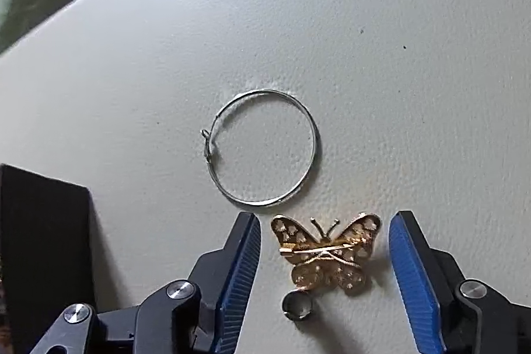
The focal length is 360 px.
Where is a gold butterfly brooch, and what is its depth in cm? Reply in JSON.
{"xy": [327, 254], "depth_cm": 12.7}
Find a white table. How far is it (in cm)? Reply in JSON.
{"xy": [432, 20], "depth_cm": 14.9}
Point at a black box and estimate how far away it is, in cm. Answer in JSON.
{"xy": [23, 254], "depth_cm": 10.8}
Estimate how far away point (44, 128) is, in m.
0.185
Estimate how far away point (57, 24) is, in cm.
21.4
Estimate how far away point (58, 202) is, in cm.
13.8
